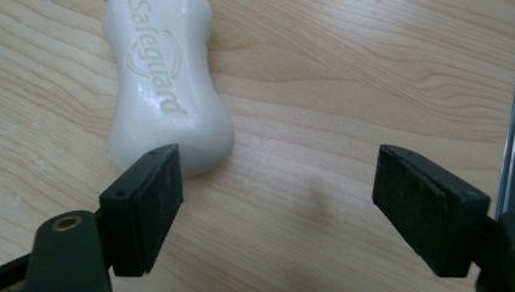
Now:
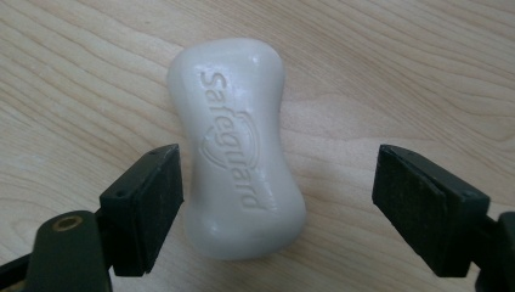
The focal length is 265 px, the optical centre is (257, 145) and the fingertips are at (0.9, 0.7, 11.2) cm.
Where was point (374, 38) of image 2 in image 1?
out of view
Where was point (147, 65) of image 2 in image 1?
[90, 21]
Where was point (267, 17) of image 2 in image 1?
out of view
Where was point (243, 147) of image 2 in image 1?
[165, 60]
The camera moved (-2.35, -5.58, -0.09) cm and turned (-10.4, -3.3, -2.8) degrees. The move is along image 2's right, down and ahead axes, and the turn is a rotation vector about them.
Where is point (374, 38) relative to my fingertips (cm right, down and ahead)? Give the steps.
Match in image 1: out of view, so can't triangulate
Estimated depth ≈ 13.7 cm
Right of the camera = (x - centre x) * depth / focal length = (374 - 257) * 13.7 / 265 = 6.0 cm
Down from the camera = (y - centre y) * depth / focal length = (38 - 145) * 13.7 / 265 = -5.5 cm
Offset = (right, down, depth) - fingertips = (6.0, -5.5, 13.7) - (0.9, 0.7, 11.2) = (5.1, -6.2, 2.5) cm
Between the fingers? no
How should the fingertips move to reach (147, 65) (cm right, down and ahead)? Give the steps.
Match in image 1: (90, 21)
Lens distortion: small
With the camera's turn undone = (90, 21) rotated by (10.4, 3.3, 2.8) degrees = (101, -47)
Parallax in y = -47 - 65 = -112 px
Pixels from centre = -47 - 145 = -192 px
Depth = (focal length * move down - pixels from centre * move ahead) / parallax = (265 * (-5.58) - (-192) * (-0.09)) / (-112) = (-1478.7 - 17.28) / (-112) = -1495.98 / (-112) = 13.4 cm
Right of the camera = (x - centre x) * depth / focal length = (147 - 257) * 13.4 / 265 = -5.6 cm
Down from the camera = (y - centre y) * depth / focal length = (65 - 145) * 13.4 / 265 = -4.0 cm
Offset = (right, down, depth) - fingertips = (-5.6, -4.0, 13.4) - (0.9, 0.7, 11.2) = (-6.5, -4.7, 2.2) cm
Between the fingers? no
